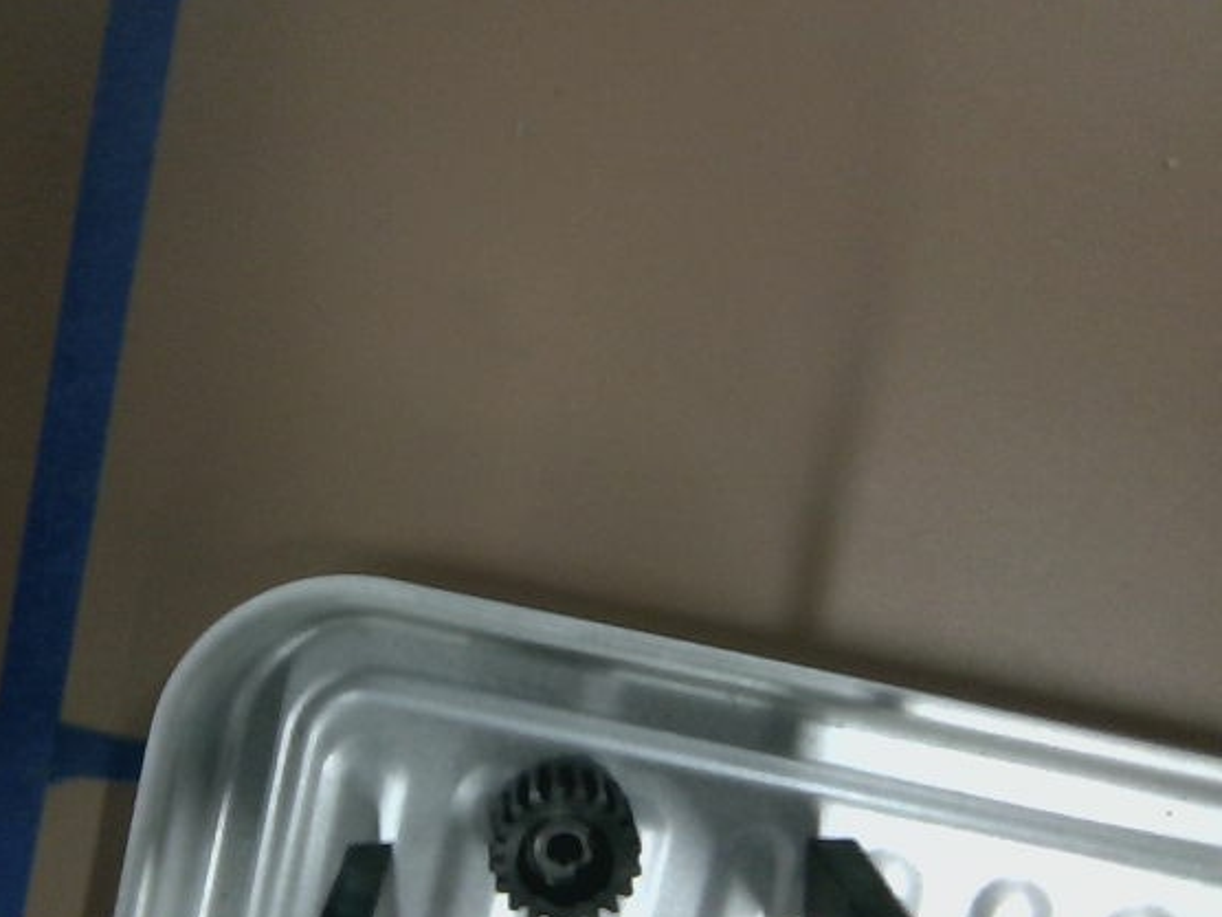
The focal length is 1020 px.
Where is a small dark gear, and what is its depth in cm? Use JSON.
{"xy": [565, 843], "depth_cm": 14.4}
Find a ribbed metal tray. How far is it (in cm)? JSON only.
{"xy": [346, 711], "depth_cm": 14.8}
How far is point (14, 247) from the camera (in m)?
0.15
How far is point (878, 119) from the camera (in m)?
0.14
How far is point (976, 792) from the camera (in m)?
0.15
